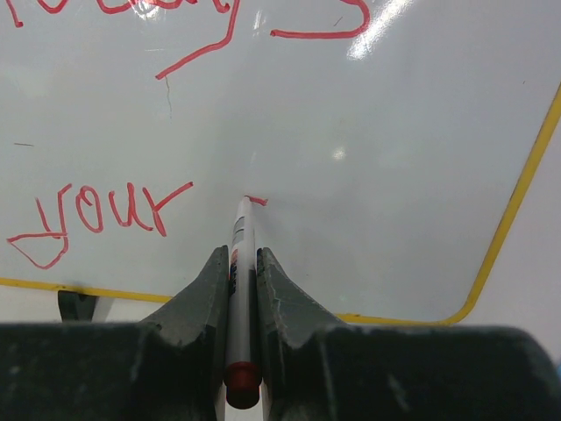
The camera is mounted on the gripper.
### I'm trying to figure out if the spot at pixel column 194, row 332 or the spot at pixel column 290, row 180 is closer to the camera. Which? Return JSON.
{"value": "spot at pixel column 194, row 332"}

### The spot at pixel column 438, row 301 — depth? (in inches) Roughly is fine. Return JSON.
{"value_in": 10}

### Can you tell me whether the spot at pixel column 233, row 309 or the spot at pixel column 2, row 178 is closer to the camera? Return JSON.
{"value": "spot at pixel column 233, row 309"}

